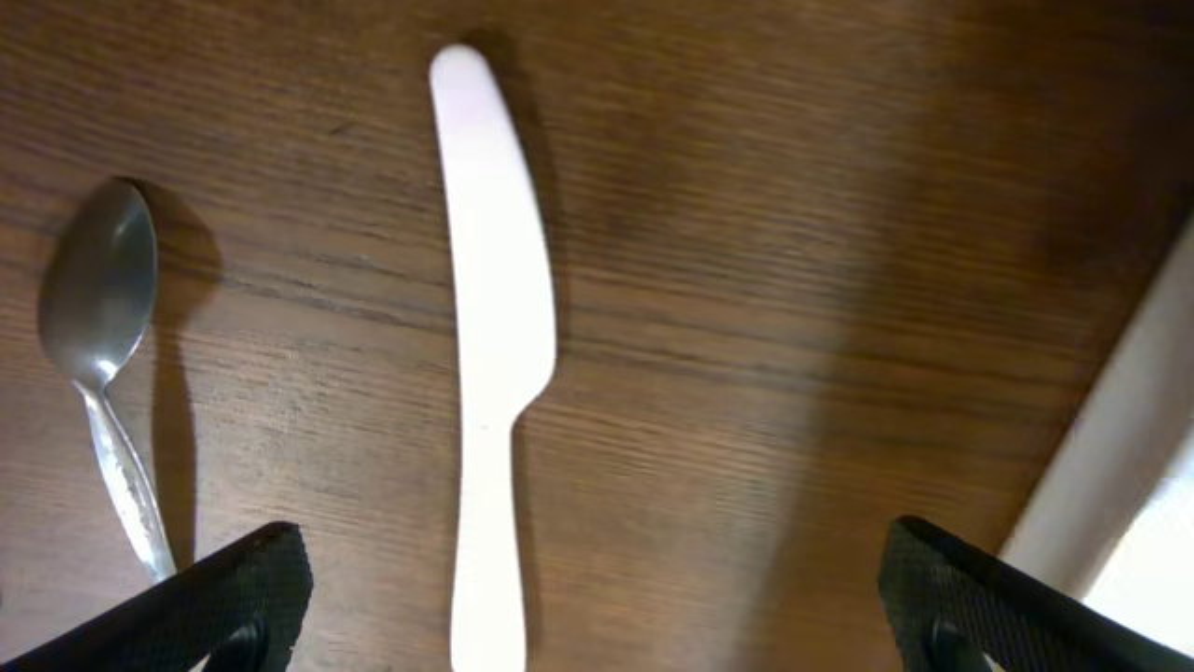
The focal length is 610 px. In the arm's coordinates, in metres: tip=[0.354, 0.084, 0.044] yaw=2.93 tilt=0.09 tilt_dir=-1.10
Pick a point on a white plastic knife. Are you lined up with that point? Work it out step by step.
White plastic knife: at (495, 336)
Going straight down, the gripper lands at: (608, 396)
Gap right in the picture ≈ -0.025 m
Gap up in the picture ≈ 0.014 m
Picture right, in the arm's axes = (cos(yaw), sin(yaw)) = (cos(2.93), sin(2.93)) = (-0.978, 0.210)
Picture up, in the arm's axes = (-sin(yaw), cos(yaw)) = (-0.210, -0.978)
Move = gap right × picture right + gap up × picture up = -0.025 × (-0.978, 0.210) + 0.014 × (-0.210, -0.978) = (0.022, -0.019) m
Goal = tip + move = (0.354, 0.084) + (0.022, -0.019) = (0.376, 0.065) m
Distance to move = √(0.022² + (-0.019)²) = 0.029 m
Lined up (within 0.02 m)? 0.029 ≥ 0.02, so no
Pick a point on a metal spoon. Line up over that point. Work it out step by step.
Metal spoon: at (103, 318)
Going straight down, the gripper lands at: (608, 396)
Gap right in the picture ≈ -0.109 m
Gap up in the picture ≈ 0.021 m
Picture right, in the arm's axes = (cos(yaw), sin(yaw)) = (cos(2.93), sin(2.93)) = (-0.978, 0.210)
Picture up, in the arm's axes = (-sin(yaw), cos(yaw)) = (-0.210, -0.978)
Move = gap right × picture right + gap up × picture up = -0.109 × (-0.978, 0.210) + 0.021 × (-0.210, -0.978) = (0.102, -0.043) m
Goal = tip + move = (0.354, 0.084) + (0.102, -0.043) = (0.456, 0.041) m
Distance to move = √(0.102² + (-0.043)²) = 0.111 m
Lined up before the move (within 0.02 m)? 0.111 ≥ 0.02, so no
